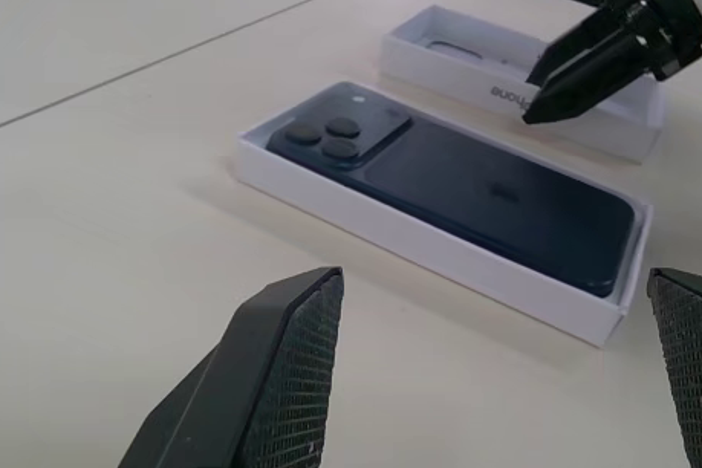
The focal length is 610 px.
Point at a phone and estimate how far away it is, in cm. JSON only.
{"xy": [338, 136], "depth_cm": 26.2}
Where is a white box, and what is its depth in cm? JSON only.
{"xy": [422, 54], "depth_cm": 37.8}
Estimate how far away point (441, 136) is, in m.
0.286
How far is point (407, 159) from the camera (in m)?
0.262
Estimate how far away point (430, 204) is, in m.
0.240
